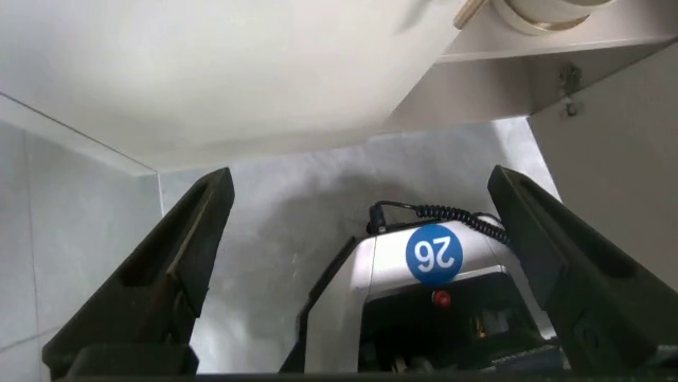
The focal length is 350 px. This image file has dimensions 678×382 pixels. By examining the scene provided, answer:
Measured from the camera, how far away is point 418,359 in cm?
54.1

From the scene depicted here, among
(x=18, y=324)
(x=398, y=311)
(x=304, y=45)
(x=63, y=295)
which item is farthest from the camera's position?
(x=398, y=311)

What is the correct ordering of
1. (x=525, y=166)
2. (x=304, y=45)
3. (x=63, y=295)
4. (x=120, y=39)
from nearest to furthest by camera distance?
(x=120, y=39), (x=304, y=45), (x=63, y=295), (x=525, y=166)

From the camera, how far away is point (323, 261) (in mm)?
759

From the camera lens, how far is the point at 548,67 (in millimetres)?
700

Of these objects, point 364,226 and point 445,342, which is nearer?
point 445,342

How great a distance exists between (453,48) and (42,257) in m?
0.522

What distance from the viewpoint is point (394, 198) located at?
0.798 m

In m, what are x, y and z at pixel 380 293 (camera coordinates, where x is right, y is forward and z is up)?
(0.064, 0.538, -0.148)

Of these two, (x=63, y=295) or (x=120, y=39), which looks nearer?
(x=120, y=39)

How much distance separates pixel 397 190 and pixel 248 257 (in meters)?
0.362

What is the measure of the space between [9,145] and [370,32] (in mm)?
350

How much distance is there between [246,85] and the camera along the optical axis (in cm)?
29.3

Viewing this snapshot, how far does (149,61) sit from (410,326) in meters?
0.494

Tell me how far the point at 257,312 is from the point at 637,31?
0.769 metres

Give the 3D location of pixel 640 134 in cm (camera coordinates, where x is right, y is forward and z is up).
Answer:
(47.4, 54.2, 10.0)

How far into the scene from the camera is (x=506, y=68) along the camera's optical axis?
28.54 inches

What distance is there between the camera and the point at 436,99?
0.701 meters

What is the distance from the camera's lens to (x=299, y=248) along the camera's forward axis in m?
0.751

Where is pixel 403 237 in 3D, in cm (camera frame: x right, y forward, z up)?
(10.1, 55.4, -6.3)

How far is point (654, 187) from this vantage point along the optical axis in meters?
0.547

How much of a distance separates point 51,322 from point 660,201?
33.79 inches
